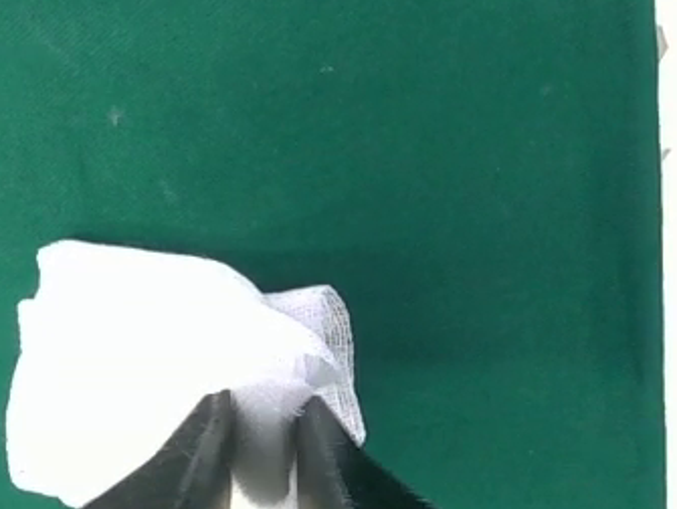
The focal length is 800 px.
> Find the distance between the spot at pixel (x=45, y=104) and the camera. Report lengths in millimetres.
~143 mm.
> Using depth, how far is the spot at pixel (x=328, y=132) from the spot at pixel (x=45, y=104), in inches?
~2.0 in.
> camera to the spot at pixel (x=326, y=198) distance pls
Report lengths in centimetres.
~15.0 cm.
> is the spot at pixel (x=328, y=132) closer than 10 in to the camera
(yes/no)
Yes.
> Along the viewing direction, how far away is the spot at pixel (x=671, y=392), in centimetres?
~16.5 cm.
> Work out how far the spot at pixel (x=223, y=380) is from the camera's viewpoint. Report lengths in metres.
~0.142 m.
